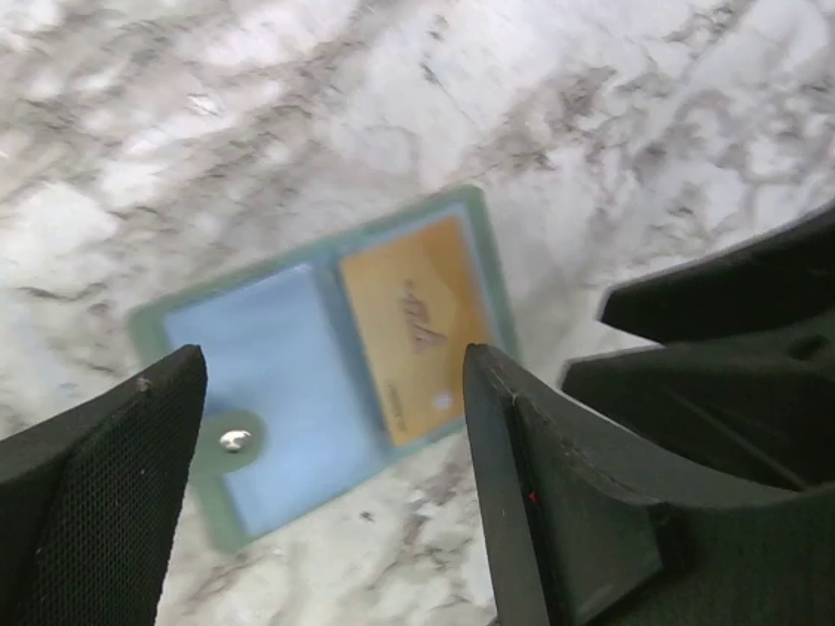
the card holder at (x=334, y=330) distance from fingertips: 0.11 m
